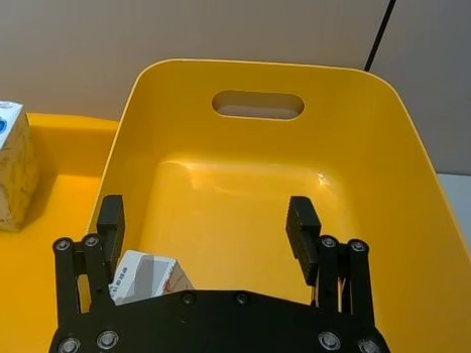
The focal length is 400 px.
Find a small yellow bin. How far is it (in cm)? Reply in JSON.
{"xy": [206, 179], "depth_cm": 38.8}
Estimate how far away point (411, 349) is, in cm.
23.8
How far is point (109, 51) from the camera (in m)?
0.333
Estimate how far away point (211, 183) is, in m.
0.385
